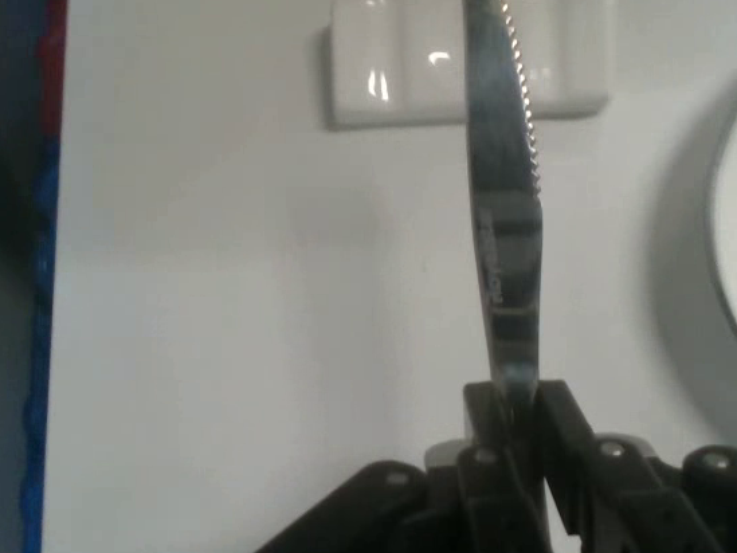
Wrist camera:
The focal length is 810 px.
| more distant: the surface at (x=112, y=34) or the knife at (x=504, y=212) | the surface at (x=112, y=34) |
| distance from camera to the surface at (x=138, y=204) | 32.4 cm |
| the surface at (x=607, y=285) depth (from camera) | 30.2 cm |
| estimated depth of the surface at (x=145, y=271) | 32.0 cm |
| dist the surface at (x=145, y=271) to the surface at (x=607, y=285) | 17.7 cm |
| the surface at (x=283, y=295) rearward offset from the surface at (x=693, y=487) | 18.0 cm |
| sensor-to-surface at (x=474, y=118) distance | 15.9 cm |
